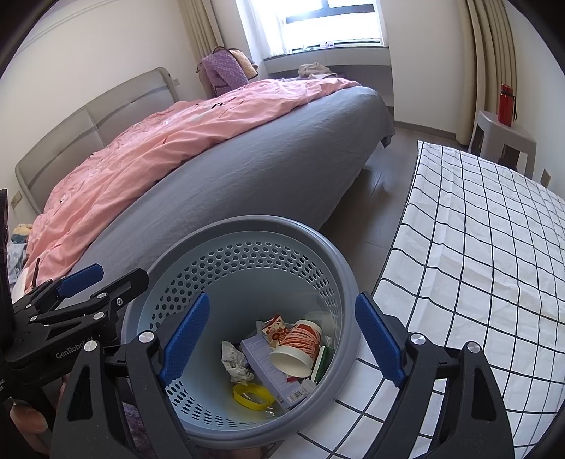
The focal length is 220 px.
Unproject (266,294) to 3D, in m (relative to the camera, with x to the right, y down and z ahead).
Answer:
(-0.028, 0.098, 0.361)

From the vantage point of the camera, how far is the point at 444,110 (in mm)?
1159

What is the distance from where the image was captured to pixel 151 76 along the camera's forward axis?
1468mm

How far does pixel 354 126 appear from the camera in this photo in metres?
0.648

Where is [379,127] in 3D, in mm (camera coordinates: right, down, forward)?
(459, -517, 861)

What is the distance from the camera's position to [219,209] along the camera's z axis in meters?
0.348

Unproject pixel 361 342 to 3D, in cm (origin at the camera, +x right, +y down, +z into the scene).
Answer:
(6.6, 8.9, 15.8)

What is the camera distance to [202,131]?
0.454 m

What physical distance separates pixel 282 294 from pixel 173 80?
2652mm

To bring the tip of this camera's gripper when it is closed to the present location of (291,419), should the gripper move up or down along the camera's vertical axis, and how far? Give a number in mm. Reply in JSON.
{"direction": "down", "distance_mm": 88}

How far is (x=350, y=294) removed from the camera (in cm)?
17.1

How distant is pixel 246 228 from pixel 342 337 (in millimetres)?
188

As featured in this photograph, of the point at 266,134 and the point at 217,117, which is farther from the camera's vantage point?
the point at 217,117

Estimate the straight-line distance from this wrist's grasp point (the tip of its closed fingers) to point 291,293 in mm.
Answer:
216

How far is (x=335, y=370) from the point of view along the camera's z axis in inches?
5.10

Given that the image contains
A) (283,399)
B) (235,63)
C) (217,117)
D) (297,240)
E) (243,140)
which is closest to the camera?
(297,240)

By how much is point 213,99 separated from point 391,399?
1.455 metres

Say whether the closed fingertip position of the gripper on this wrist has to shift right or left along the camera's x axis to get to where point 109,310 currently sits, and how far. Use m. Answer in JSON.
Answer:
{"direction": "left", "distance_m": 0.101}

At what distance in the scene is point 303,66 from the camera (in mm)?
1665

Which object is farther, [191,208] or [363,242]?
[363,242]

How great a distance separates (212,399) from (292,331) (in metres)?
0.173

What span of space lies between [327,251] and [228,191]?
225mm

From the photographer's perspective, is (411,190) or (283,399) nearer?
(411,190)

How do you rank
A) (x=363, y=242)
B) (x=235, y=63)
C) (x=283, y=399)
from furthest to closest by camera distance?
(x=235, y=63) → (x=363, y=242) → (x=283, y=399)

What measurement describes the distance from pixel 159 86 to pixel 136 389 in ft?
8.395

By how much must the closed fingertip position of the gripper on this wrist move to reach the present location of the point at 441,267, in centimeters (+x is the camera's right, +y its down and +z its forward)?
(16.8, -0.4, 5.6)

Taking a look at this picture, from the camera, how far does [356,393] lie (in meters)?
0.128
